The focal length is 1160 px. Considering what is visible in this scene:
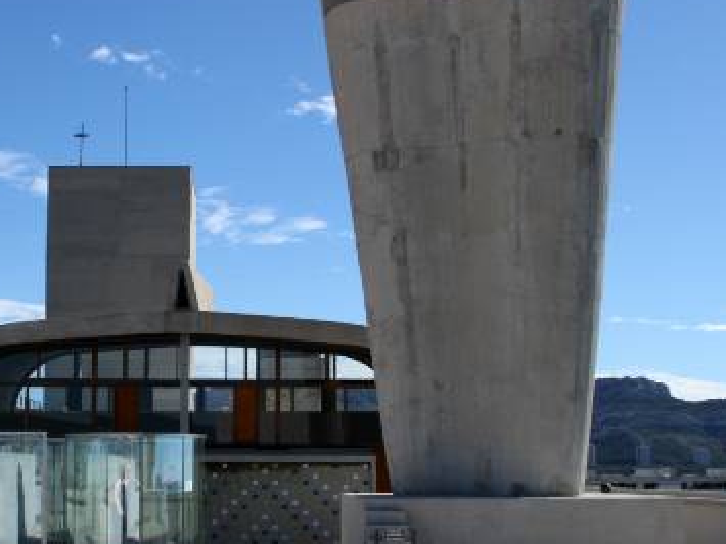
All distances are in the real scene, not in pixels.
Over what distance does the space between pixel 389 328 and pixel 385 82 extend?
10.4 feet

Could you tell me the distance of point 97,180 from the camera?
4226 cm

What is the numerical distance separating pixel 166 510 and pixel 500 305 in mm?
7094

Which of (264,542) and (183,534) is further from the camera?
(264,542)

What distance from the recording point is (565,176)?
48.8ft

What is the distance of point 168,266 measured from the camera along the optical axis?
41735 mm

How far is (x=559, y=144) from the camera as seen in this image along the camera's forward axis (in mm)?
14870

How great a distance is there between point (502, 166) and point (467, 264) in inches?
50.9

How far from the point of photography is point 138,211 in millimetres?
42149

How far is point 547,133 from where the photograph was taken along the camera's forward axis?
1484 centimetres

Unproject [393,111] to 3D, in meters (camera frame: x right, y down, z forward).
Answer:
(0.37, -2.05, 15.12)

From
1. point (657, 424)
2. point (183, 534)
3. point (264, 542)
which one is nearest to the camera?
point (183, 534)

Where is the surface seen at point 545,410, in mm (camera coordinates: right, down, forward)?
(2265, 1742, 14836)

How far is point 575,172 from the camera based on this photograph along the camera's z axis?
48.9 feet

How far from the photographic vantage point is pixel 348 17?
15.5m

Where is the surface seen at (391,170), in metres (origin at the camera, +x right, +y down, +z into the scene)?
(0.35, -1.29, 15.10)

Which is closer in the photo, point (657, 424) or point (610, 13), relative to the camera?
point (610, 13)

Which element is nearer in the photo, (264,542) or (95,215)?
(264,542)

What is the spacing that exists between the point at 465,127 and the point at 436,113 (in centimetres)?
41

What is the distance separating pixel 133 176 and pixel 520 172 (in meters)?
29.7

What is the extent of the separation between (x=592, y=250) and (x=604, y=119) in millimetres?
1688

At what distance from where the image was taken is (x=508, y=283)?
14.8 meters

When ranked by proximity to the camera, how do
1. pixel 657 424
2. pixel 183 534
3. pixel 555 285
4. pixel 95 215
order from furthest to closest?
pixel 657 424, pixel 95 215, pixel 183 534, pixel 555 285
